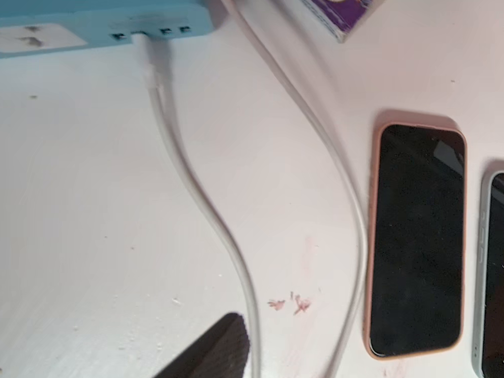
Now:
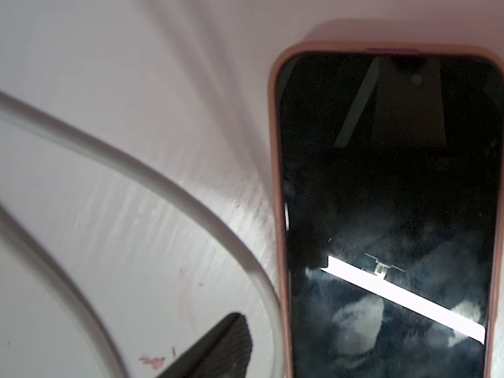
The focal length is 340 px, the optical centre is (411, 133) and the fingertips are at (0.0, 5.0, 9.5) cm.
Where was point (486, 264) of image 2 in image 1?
[461, 223]
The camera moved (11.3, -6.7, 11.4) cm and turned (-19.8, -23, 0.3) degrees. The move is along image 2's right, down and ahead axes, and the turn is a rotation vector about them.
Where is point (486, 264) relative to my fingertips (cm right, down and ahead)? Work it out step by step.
Match in image 1: (461, 223)
Lens distortion: small
With the camera's turn undone = (461, 223) rotated by (19.8, 23, -0.3) degrees = (615, 106)
Parallax in y = 106 − 264 = -158 px
Pixels from centre = 106 − 133 = -27 px
Depth = (focal length × move down − pixels from centre × move ahead) ÷ parallax = (340 × (-6.7) − (-27) × 11.4) ÷ (-158) = (-2278 − (-307.8)) ÷ (-158) = -1970.2 ÷ (-158) = 12.5 cm
Right of the camera ≈ 2.8 cm
Down from the camera ≈ 4.5 cm
From the fingertips = (right, down, depth) − fingertips = (2.8, 4.5, 12.5) − (0.0, 5.0, 9.5) = (2.8, -0.5, 3.0) cm
Would closing now pinch that exact spot? no
